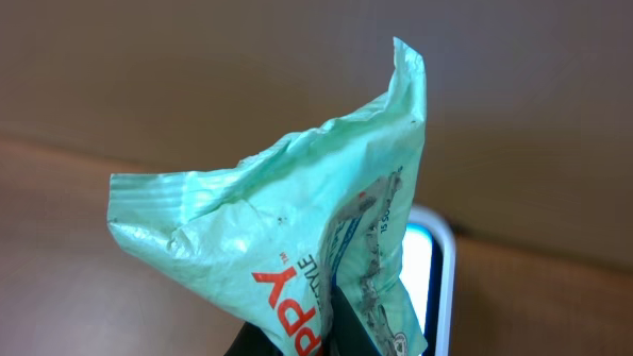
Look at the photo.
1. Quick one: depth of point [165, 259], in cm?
6.6 cm
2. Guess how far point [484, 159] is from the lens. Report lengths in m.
0.220 m
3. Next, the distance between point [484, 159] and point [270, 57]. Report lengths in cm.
14.6 cm
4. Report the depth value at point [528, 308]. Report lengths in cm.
26.7 cm
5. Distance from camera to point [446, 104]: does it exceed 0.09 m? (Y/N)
Y
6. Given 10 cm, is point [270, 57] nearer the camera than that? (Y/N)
N
